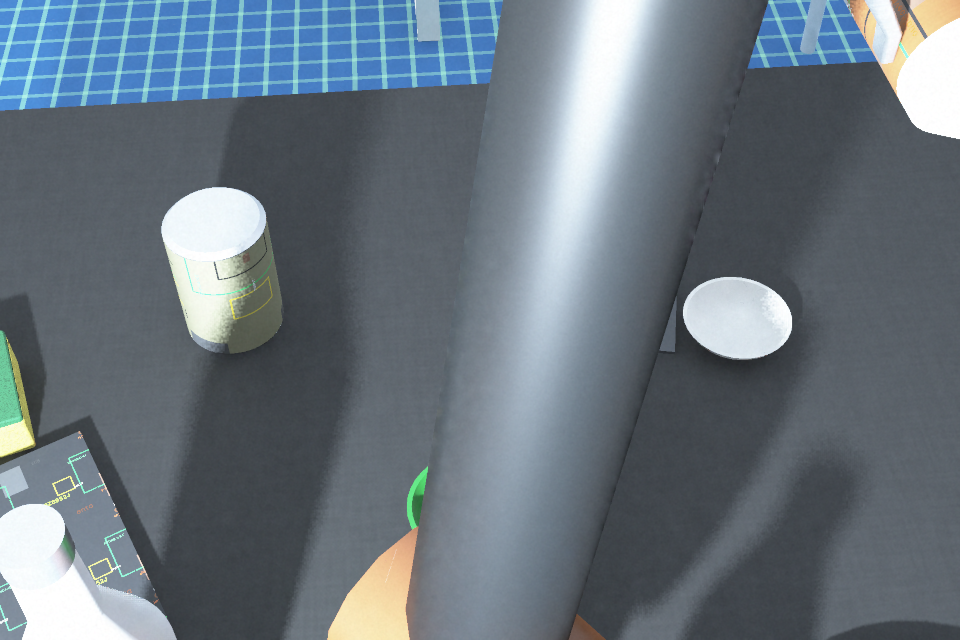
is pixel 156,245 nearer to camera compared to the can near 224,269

No

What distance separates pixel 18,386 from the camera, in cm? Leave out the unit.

90

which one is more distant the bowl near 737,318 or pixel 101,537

bowl near 737,318

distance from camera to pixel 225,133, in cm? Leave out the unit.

112

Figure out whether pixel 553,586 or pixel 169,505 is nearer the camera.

pixel 553,586

